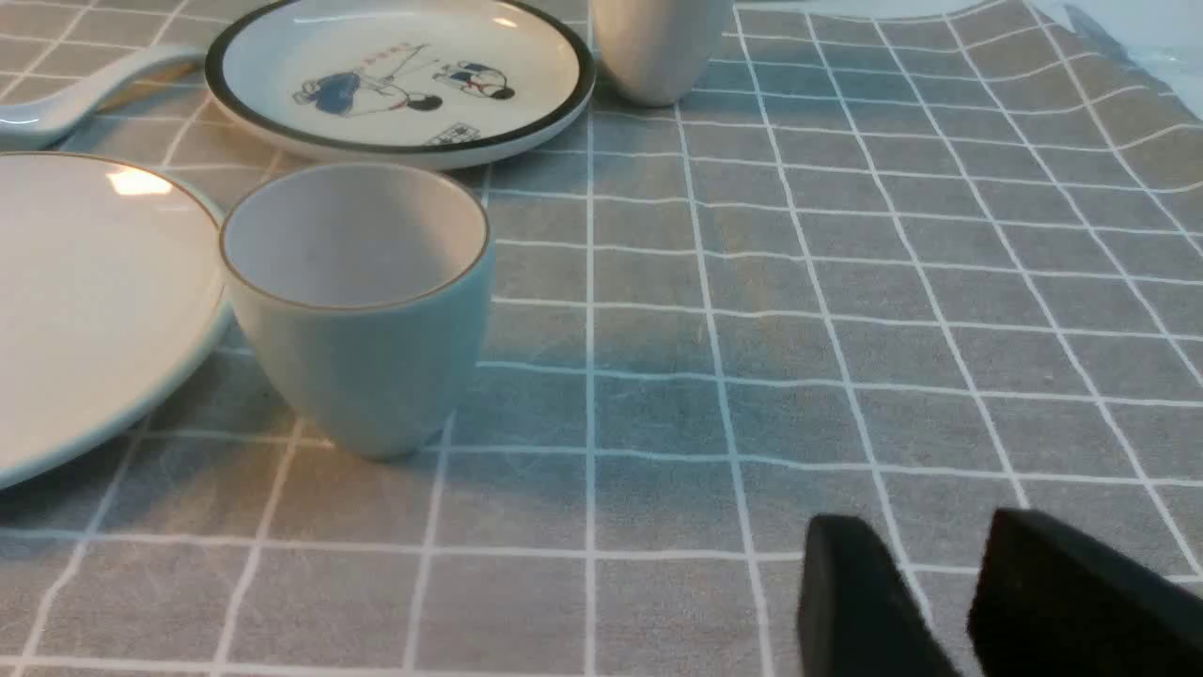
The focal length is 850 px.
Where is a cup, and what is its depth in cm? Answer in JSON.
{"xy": [357, 241], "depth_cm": 27.2}
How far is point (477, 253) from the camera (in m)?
0.23
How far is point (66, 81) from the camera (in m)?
0.42
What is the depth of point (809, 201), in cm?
40.9
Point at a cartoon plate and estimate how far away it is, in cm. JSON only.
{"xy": [436, 86], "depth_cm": 44.1}
